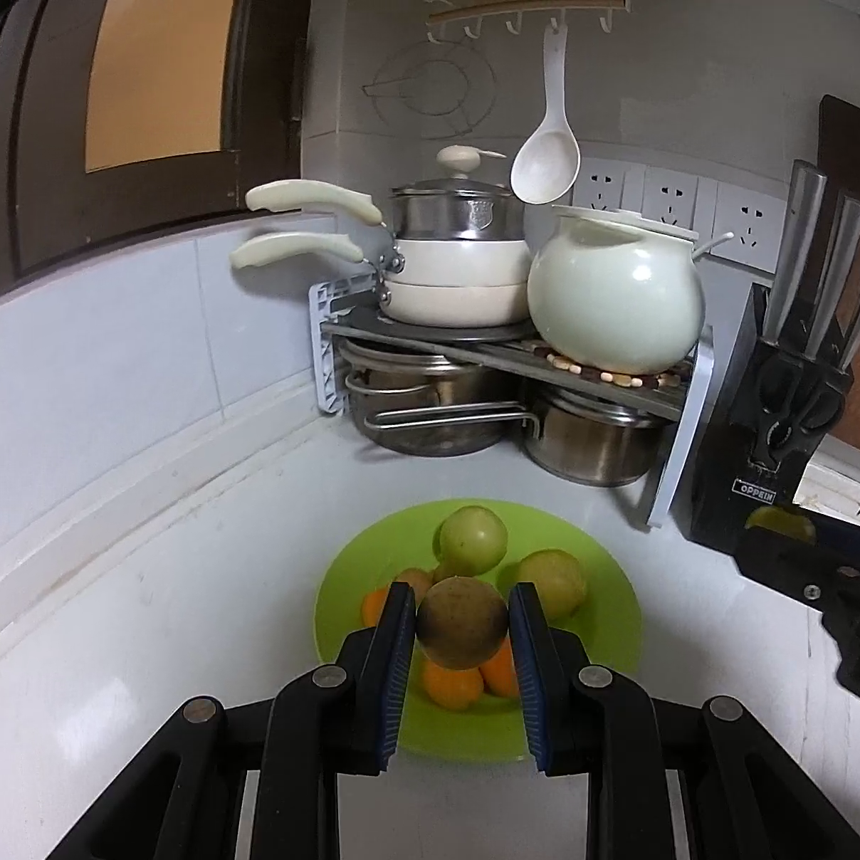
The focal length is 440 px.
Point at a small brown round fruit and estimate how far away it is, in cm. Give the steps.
Pixel: (460, 621)
Endpoints: (440, 666), (482, 581)
Apparent size = √((482 - 440)² + (666 - 581)²) = 95 px
Actual size ≈ 2.7 cm
Distance = focal length × actual size / apparent size = 440 × 2.7 / 95 = 12.5 cm
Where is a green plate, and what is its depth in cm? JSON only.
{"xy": [488, 730], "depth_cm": 21.5}
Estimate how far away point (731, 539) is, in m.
0.34
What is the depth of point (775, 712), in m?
0.22
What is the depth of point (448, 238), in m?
0.37
